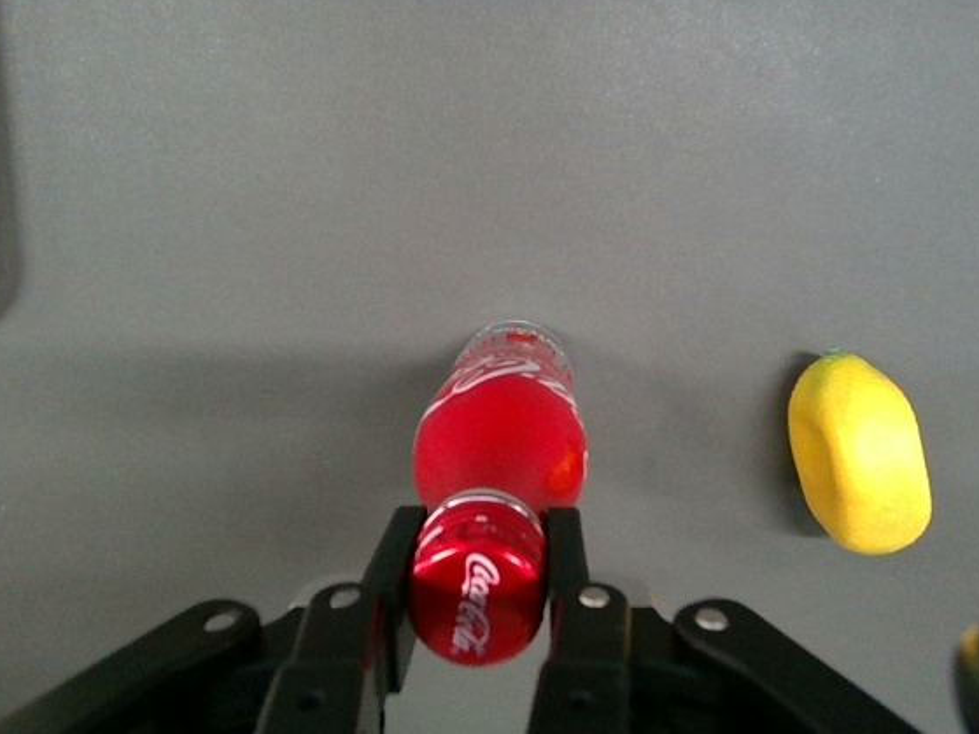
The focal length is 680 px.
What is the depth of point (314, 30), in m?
0.283
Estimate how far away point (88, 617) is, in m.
0.323
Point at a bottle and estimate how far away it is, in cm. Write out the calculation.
Position in the image: (501, 435)
Endpoints: (417, 490), (577, 496)
Size in the image = sqrt((577 - 417)^2 + (496 - 490)^2) = 160 px
True size: about 3.9 cm
Depth = focal length * true size / size in the image = 680 * 3.9 / 160 = 16.6 cm
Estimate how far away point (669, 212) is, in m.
0.298
